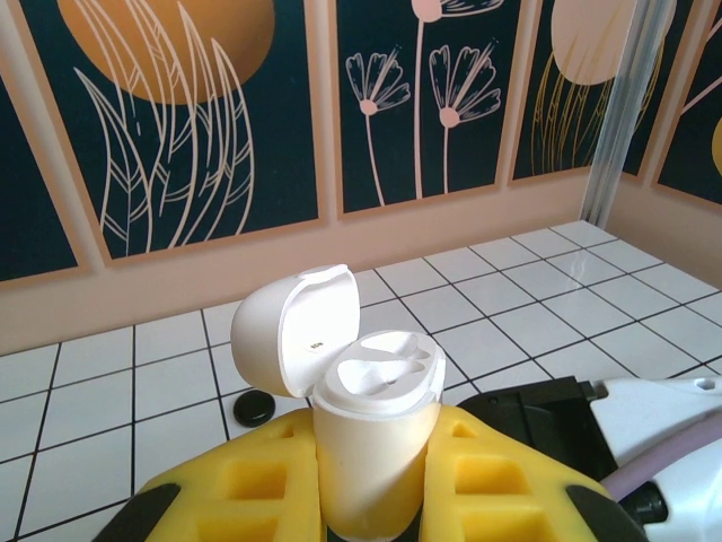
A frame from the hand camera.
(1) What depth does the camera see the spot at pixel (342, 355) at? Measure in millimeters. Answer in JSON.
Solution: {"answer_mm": 87}
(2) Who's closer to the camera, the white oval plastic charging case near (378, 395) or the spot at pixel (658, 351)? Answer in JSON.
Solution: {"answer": "white oval plastic charging case near (378, 395)"}
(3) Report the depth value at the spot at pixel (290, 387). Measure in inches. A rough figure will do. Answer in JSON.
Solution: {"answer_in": 3}
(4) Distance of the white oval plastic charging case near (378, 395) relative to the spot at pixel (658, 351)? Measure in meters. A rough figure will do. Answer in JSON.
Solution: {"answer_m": 0.68}
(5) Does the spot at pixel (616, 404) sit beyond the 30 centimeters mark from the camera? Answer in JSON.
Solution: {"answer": false}
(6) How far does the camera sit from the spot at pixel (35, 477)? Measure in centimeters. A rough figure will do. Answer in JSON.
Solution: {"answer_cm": 46}
